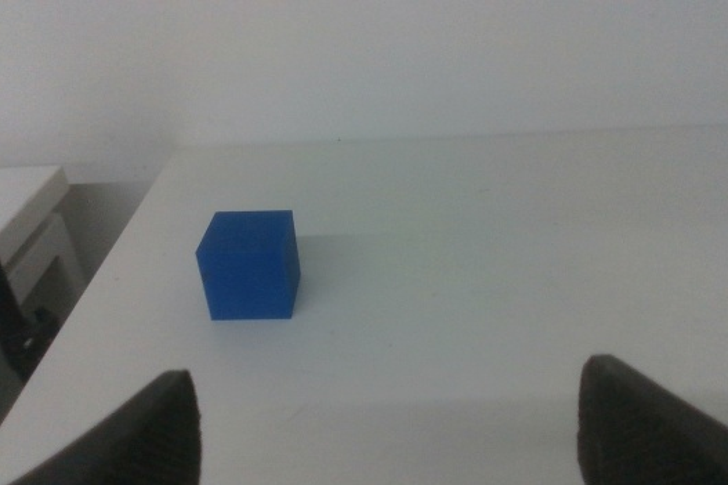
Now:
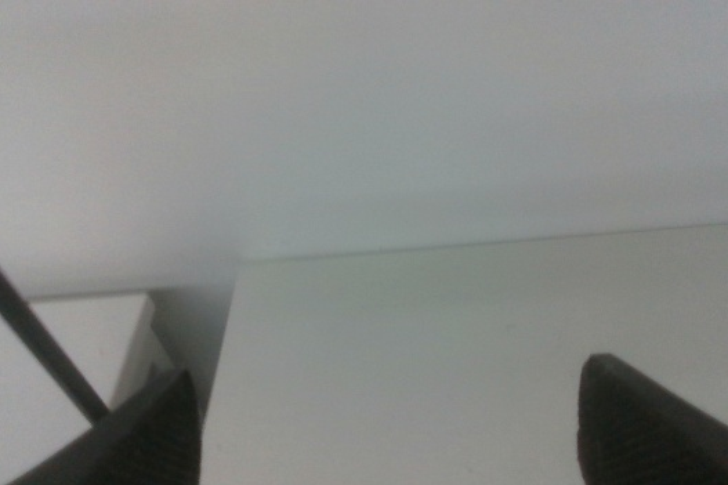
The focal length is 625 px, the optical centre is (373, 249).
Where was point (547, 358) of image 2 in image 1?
[517, 207]
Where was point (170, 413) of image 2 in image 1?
on the gripper
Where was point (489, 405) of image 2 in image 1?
[448, 238]
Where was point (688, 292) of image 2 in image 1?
[673, 167]
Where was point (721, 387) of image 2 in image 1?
[717, 228]
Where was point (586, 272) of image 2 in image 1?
[561, 155]
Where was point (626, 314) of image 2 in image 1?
[605, 180]
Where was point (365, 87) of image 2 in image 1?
out of view
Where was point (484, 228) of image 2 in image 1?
[451, 111]
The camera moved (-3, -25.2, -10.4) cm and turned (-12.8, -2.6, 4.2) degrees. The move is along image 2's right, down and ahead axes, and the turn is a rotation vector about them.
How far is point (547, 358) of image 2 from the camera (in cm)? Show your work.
In image 1: (517, 207)
Lens distortion: small
Without the rotation = (517, 207) rotated by (12.8, 2.6, -4.2) degrees = (545, 48)
Shift in y = 48 - 358 = -310 px
Pixels from centre = 48 - 249 = -201 px
Depth = (focal length * move down - pixels from centre * move ahead) / shift = (625 * (-25.2) - (-201) * (-10.4)) / (-310) = (-15750 - 2090.4) / (-310) = -17840.4 / (-310) = 57.5 cm
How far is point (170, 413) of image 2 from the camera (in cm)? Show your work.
In image 1: it moves with the camera, so can't triangulate
Depth by eye ≈ 10.4 cm
